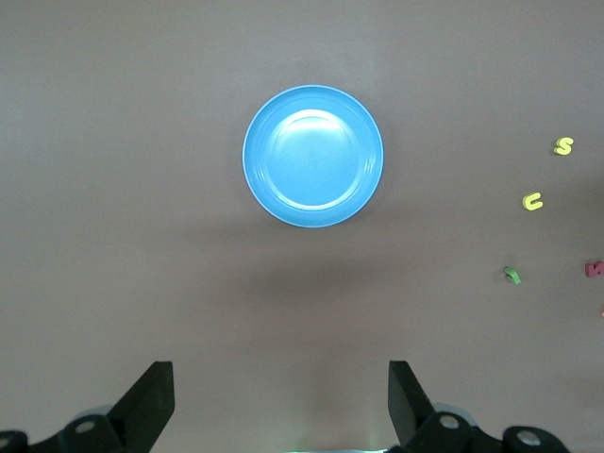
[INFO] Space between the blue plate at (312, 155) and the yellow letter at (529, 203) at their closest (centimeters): 22.4 cm
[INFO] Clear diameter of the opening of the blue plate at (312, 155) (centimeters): 18.5 cm
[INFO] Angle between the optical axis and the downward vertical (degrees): 13 degrees
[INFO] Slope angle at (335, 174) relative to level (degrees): 3 degrees
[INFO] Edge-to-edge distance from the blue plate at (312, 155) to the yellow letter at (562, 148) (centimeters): 25.4 cm
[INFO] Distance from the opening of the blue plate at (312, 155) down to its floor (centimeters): 1.6 cm
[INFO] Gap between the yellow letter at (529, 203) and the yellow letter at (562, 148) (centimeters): 6.0 cm
